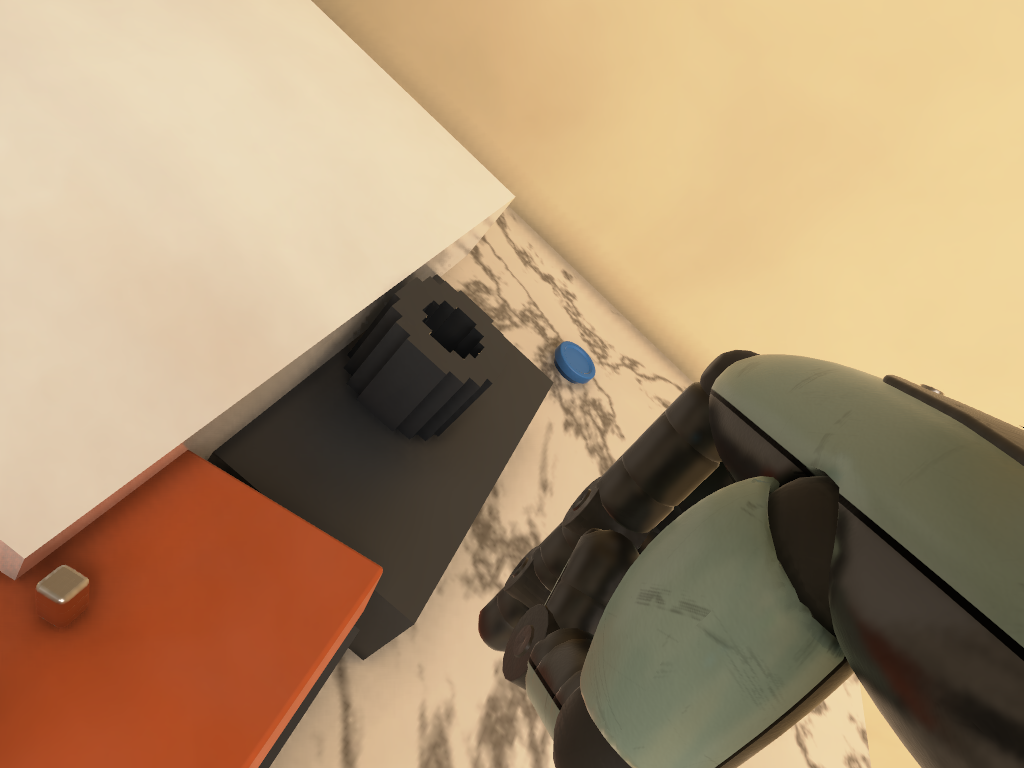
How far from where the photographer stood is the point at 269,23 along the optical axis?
0.45m

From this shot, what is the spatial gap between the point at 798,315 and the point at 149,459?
66.5 centimetres

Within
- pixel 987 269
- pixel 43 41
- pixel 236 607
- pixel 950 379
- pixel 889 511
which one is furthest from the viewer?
pixel 950 379

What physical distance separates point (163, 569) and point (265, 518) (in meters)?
0.04

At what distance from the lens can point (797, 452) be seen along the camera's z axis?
0.08 m

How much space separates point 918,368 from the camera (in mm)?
701

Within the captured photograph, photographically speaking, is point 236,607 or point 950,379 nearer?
point 236,607

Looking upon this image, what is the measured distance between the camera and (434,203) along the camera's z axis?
0.45 metres

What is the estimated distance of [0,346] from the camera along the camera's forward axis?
0.21m

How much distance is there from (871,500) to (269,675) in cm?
18.8

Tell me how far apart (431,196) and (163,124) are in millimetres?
171

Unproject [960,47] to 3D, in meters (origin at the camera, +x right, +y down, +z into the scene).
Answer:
(0.386, -0.289, 0.565)

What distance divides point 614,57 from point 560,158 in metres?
0.11

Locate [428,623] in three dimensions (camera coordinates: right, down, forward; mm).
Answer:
(-47, 134, 368)

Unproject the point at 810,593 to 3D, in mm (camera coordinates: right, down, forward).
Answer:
(32, 22, 70)

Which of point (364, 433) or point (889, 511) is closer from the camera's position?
point (889, 511)

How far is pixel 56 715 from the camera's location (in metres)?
0.17

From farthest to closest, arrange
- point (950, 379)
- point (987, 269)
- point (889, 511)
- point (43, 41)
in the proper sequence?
point (950, 379) → point (987, 269) → point (43, 41) → point (889, 511)

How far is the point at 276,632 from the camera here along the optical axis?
0.686 feet

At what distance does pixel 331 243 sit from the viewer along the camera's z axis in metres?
0.35

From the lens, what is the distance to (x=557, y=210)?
747 mm

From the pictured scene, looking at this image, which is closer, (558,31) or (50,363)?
(50,363)

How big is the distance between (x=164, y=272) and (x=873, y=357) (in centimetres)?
69.2
